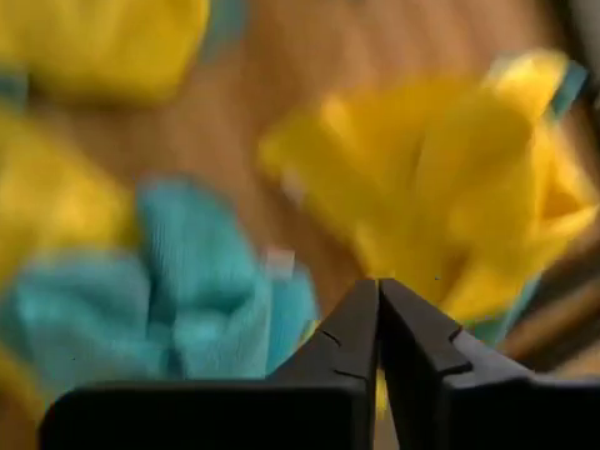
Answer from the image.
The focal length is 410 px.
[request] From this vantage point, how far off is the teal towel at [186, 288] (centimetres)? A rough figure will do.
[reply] ~24 cm
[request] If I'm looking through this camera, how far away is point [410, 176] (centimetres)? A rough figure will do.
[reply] ~30 cm
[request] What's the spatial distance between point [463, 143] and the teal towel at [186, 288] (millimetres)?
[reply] ~198 mm
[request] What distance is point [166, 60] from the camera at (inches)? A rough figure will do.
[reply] ~11 in
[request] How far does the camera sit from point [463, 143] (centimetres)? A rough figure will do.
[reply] ~26 cm
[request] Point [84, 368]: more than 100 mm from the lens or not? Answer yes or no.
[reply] yes
